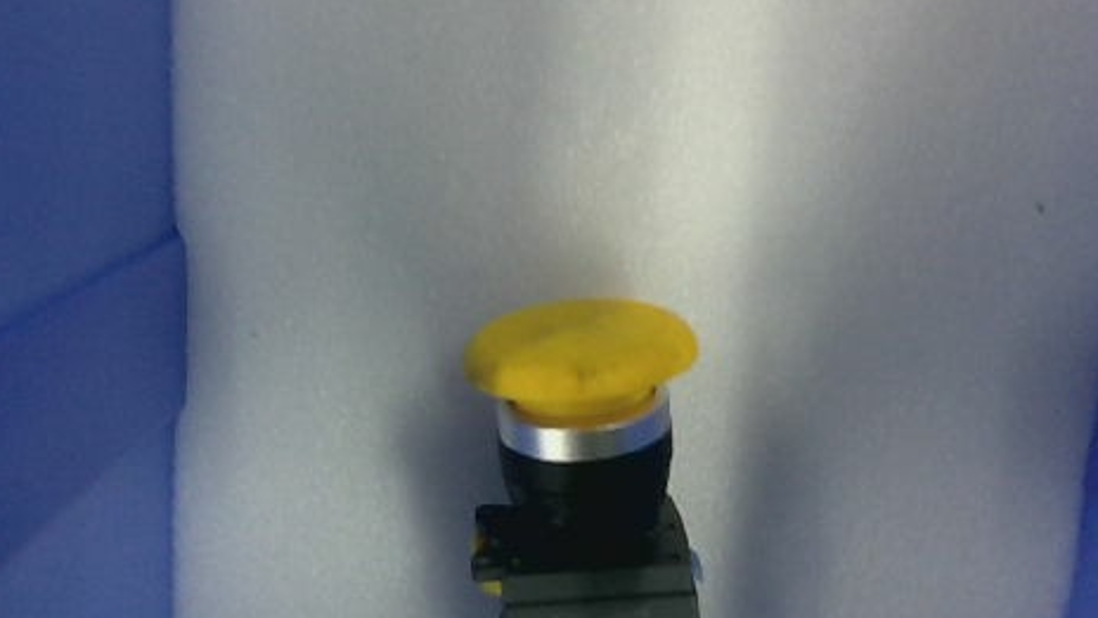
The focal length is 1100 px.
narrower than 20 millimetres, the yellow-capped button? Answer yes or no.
No

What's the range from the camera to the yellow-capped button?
176 millimetres

